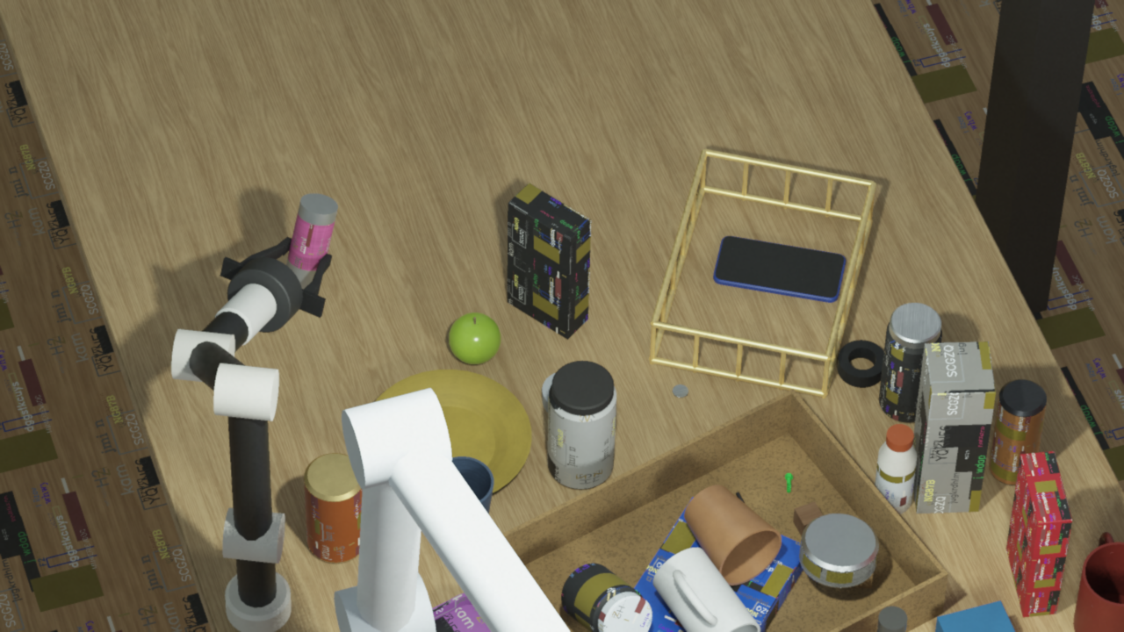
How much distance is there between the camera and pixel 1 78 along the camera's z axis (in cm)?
670.4

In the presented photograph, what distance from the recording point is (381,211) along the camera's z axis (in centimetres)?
531.0

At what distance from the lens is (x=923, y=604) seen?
491.6 centimetres

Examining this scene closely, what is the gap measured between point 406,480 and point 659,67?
123.2cm

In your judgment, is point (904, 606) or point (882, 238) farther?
point (882, 238)

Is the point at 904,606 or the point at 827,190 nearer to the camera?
the point at 904,606

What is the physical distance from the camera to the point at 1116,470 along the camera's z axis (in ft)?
20.587

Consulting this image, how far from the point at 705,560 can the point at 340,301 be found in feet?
1.996

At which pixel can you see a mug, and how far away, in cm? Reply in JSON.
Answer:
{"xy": [1101, 589], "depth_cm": 496.4}

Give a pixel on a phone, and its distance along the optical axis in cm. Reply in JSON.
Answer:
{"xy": [779, 269], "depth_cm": 525.2}

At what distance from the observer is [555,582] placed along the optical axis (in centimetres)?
497.3

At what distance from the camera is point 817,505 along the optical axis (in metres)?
5.045

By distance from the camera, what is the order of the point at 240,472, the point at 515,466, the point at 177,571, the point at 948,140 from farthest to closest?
1. the point at 948,140
2. the point at 177,571
3. the point at 515,466
4. the point at 240,472

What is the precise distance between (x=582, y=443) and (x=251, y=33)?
2.631ft

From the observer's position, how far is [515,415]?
16.736 feet

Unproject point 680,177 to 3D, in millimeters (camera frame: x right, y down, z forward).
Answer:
(141, -164, 5349)

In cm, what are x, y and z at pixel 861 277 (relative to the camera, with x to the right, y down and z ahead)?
(34.9, -4.4, 525.7)

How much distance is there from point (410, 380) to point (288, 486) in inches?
7.60

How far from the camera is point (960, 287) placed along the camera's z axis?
525.0 centimetres
